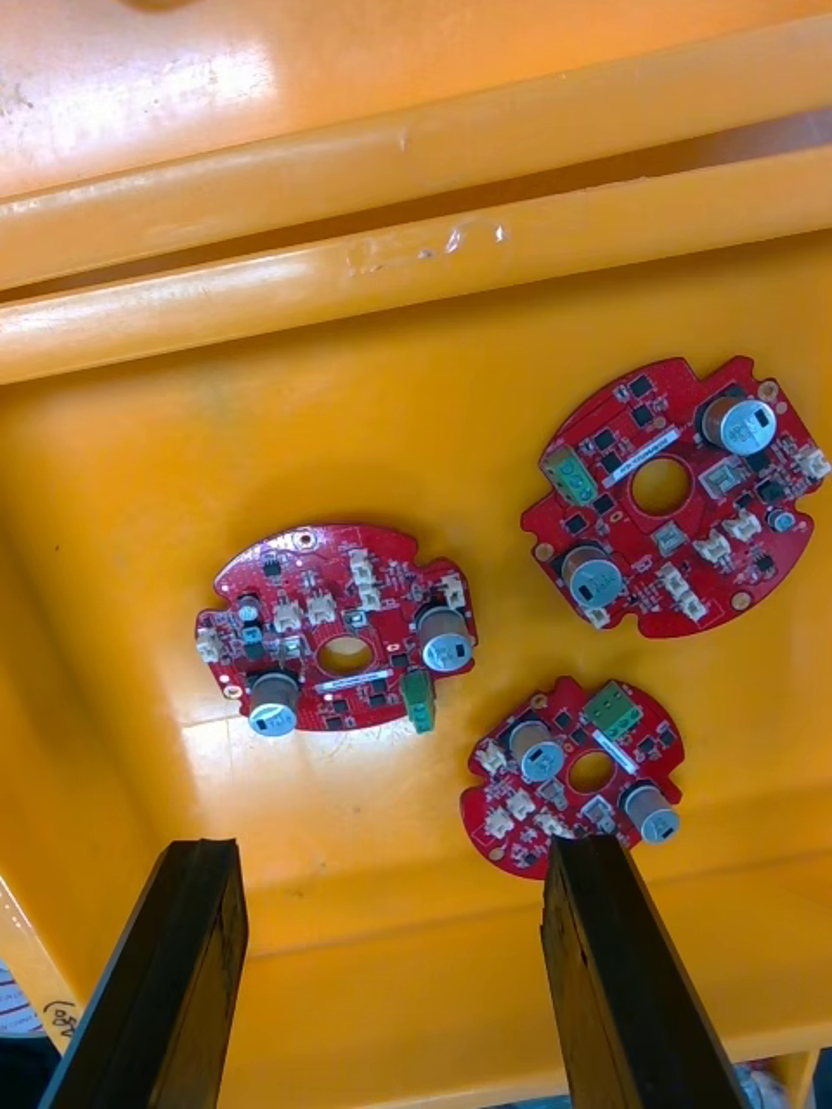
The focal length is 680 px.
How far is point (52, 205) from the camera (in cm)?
12.4
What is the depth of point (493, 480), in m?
0.219
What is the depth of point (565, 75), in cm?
12.2
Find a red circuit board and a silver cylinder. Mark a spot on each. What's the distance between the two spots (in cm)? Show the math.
Red circuit board: pixel (654, 749), depth ≈ 26.6 cm
Silver cylinder: pixel (737, 425), depth ≈ 19.4 cm
Difference in the image plane ≈ 11.5 cm
Depth difference = 26.6 - 19.4 = 7.2 cm
Total distance = √(difference in the image plane² + depth difference²) = √(11.5² + 7.2²) = 13.6 cm
